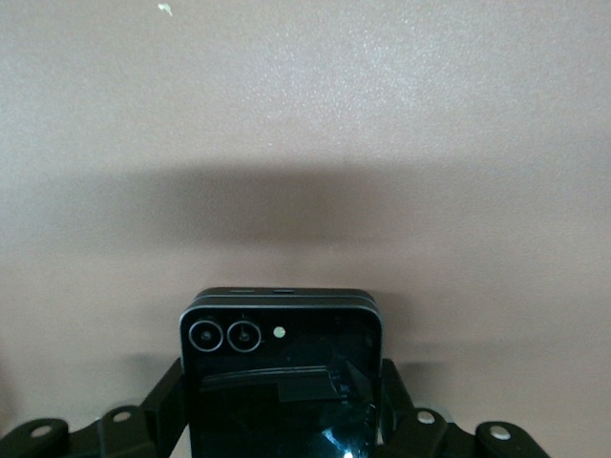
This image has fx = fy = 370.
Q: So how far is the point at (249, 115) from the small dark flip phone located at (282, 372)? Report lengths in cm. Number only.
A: 9.0
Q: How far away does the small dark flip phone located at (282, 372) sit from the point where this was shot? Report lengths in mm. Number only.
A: 130
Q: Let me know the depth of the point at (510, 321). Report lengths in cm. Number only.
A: 14.0
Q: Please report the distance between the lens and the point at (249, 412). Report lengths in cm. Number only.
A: 13.3
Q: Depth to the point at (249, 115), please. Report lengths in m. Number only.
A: 0.126
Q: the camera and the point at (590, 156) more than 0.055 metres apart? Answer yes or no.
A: yes
